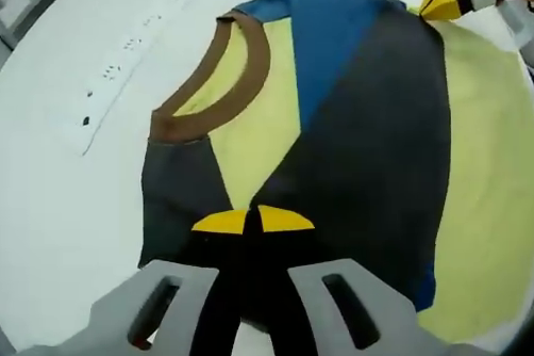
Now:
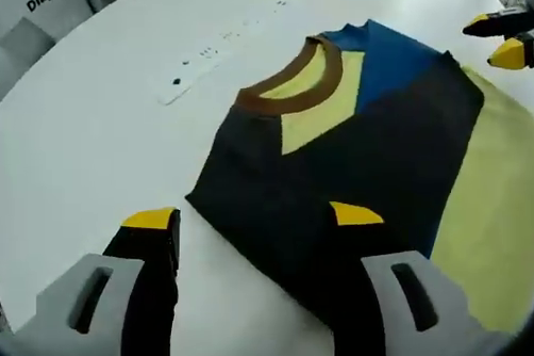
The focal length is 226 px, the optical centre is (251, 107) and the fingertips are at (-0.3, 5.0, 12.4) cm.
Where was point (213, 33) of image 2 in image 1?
[115, 45]
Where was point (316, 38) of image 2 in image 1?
[228, 16]
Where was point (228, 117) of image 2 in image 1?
[148, 155]
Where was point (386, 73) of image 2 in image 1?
[322, 35]
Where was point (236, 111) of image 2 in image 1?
[155, 143]
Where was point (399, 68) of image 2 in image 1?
[336, 26]
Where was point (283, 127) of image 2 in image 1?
[214, 149]
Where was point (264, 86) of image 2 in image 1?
[178, 100]
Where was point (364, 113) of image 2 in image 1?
[310, 96]
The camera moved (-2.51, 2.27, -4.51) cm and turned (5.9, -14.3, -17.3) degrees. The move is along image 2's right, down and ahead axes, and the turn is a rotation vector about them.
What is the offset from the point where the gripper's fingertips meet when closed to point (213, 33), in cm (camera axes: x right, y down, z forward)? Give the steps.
Match in image 1: (115, 45)
Lens distortion: too large to triangulate
Estimated depth ≈ 32.3 cm
Right of the camera ≈ -5.8 cm
Down from the camera ≈ -11.1 cm
Offset = (right, down, depth) − fingertips = (-5.8, -11.1, 32.3) − (-0.3, 5.0, 12.4) = (-5.5, -16.1, 19.9) cm
Between the fingers? no
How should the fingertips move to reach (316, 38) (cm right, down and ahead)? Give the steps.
Match in image 1: (228, 16)
Lens distortion: small
Without the rotation = (228, 16) rotated by (-5.9, 14.3, 17.3) degrees = (308, 46)
Shift in x = 308 − 316 = -8 px, too small to triangulate
Estimated depth ≈ 27.1 cm
Right of the camera ≈ 8.3 cm
Down from the camera ≈ -8.8 cm
Offset = (right, down, depth) − fingertips = (8.3, -8.8, 27.1) − (-0.3, 5.0, 12.4) = (8.6, -13.8, 14.7) cm
Between the fingers? no
